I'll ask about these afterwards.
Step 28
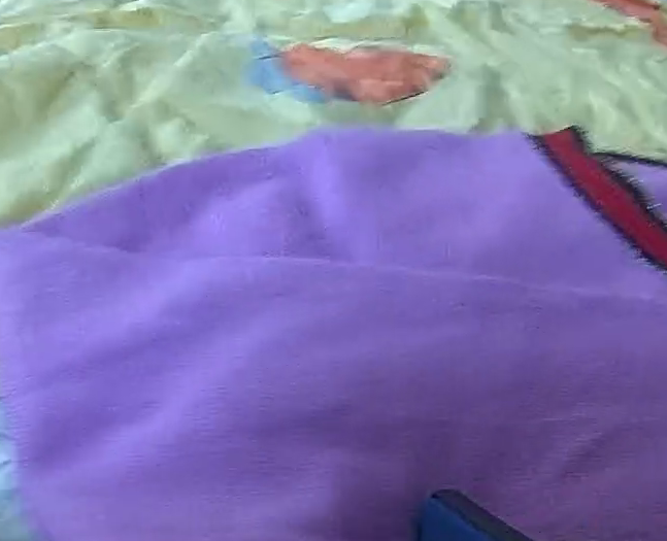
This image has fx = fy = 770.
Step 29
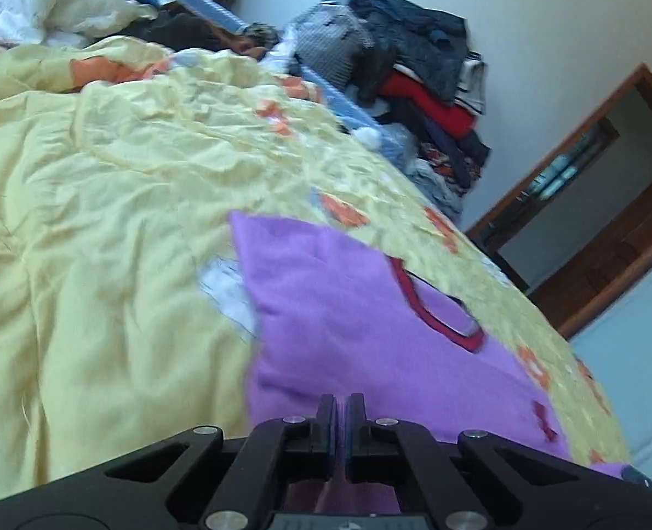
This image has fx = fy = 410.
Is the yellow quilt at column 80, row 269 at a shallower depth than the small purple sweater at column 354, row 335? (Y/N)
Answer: Y.
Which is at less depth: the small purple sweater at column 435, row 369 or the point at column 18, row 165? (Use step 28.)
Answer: The small purple sweater at column 435, row 369.
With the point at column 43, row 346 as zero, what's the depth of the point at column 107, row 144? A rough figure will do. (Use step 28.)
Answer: ~7 cm.
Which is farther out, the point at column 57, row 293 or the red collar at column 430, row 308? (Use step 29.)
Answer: The red collar at column 430, row 308.
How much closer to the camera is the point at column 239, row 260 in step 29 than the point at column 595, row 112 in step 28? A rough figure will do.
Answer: 6 cm.
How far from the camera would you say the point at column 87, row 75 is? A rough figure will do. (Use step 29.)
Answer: ~33 cm.
